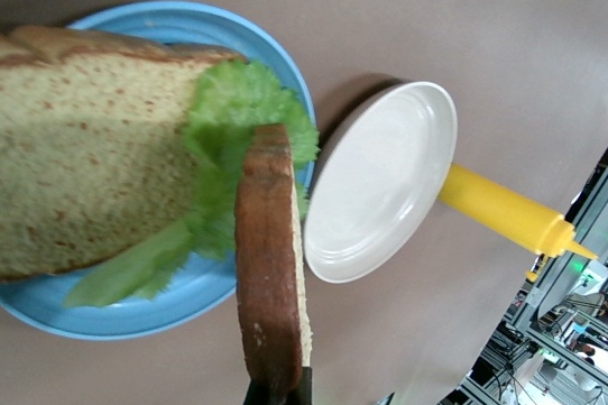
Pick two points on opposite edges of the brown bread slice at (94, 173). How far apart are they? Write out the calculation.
Physical size ≈ 9.5 cm
Endpoints: (94, 31), (94, 264)
Size in pixels = 264 − 31 = 233 px
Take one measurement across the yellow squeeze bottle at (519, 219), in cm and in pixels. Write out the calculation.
Physical size ≈ 4.7 cm
Endpoints: (510, 239), (529, 199)
Size in pixels = √((529 − 510)² + (239 − 199)²) = 44 px
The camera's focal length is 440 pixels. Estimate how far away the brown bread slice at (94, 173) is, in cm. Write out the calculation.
Depth = focal length × physical size / size in pixels = 440 × 9.5 / 233 = 17.9 cm
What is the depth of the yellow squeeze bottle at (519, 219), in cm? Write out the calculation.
Depth = focal length × physical size / size in pixels = 440 × 4.7 / 44 = 47.0 cm
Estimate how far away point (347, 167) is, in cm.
37.5
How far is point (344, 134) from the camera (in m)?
0.328
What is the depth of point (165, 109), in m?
0.176
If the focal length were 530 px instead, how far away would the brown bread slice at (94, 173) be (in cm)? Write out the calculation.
Depth = focal length × physical size / size in pixels = 530 × 9.5 / 233 = 21.6 cm
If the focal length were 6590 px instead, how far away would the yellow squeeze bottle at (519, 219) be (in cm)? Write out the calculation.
Depth = focal length × physical size / size in pixels = 6590 × 4.7 / 44 = 703.9 cm
